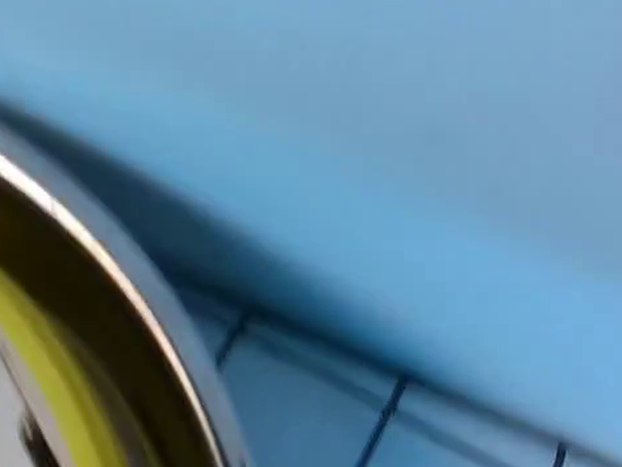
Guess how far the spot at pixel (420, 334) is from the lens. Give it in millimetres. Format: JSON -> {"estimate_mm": 296}
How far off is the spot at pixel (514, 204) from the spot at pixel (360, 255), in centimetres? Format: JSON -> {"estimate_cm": 6.2}
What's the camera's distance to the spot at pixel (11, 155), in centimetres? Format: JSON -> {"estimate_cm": 25.5}
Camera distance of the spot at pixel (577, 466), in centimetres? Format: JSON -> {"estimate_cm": 32.3}
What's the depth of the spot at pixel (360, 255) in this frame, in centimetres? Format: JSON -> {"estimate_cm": 26.4}
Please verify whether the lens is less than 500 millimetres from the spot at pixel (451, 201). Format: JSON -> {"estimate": true}
